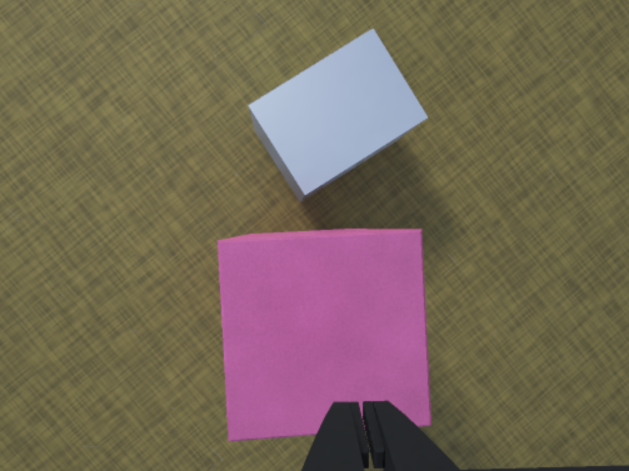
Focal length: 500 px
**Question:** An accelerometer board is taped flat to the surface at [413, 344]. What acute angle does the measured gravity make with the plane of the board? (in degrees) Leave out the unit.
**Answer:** 90

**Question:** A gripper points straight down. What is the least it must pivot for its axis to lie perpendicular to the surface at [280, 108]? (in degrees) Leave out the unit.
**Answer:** 0

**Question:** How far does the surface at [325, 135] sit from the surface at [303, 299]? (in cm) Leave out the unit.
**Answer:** 13.2

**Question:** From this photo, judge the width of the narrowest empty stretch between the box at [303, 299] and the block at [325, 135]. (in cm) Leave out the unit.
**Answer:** 2.0

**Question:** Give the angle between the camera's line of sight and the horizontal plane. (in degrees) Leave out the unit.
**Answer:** 86

